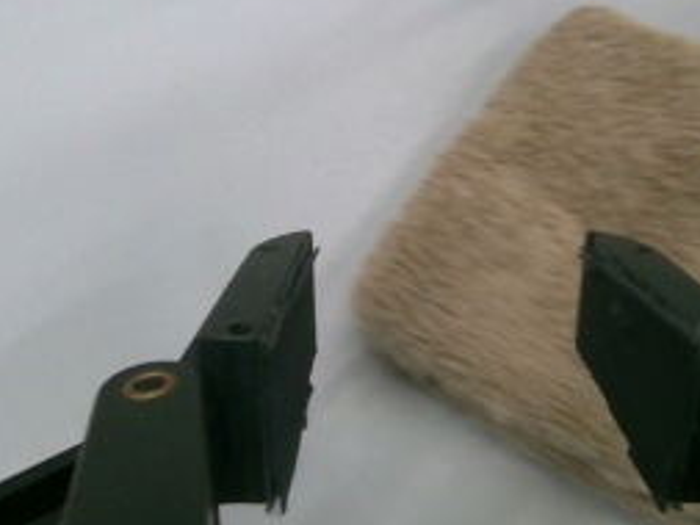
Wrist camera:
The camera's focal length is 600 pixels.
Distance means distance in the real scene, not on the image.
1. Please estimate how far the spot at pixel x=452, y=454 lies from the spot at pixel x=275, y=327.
Roughly 0.085 metres.
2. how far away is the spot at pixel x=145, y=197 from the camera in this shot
0.168 metres, roughly.
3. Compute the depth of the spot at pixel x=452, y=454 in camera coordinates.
That's 0.144 metres.
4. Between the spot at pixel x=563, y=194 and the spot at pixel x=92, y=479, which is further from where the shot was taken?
The spot at pixel x=563, y=194 is the farther one.
